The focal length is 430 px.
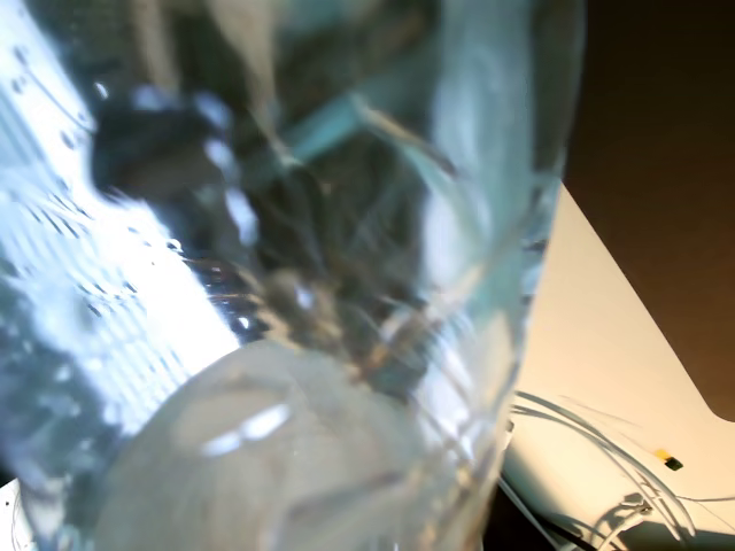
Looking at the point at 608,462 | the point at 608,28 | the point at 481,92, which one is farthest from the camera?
the point at 608,462

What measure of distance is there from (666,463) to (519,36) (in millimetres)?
225

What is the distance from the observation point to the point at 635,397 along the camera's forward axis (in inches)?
8.83

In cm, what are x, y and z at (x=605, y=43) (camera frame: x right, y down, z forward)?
(8.2, -8.4, 14.2)

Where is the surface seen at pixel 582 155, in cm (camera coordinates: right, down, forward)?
(8.9, -5.7, 17.0)

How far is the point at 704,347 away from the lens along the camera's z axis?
0.181 m

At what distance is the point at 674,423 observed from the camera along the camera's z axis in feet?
0.710

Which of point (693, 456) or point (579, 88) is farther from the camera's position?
point (693, 456)

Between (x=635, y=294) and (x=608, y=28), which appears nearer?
(x=608, y=28)

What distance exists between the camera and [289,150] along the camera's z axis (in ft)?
0.685

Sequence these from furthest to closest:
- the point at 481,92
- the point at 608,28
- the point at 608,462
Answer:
the point at 608,462, the point at 481,92, the point at 608,28

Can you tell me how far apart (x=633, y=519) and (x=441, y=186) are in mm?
238

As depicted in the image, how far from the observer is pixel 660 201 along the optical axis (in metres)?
0.159

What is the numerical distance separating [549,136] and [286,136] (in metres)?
0.116

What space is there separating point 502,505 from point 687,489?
14.4cm

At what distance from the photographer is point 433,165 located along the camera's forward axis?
0.204 meters

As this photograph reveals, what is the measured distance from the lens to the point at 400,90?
195 mm

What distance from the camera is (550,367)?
0.252 metres

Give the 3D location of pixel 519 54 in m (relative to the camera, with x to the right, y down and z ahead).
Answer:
(0.062, -0.092, 0.163)

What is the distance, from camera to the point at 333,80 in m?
0.200

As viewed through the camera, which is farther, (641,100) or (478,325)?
(478,325)

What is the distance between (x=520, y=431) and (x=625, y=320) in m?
0.126

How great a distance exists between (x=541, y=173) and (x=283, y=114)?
0.120 meters
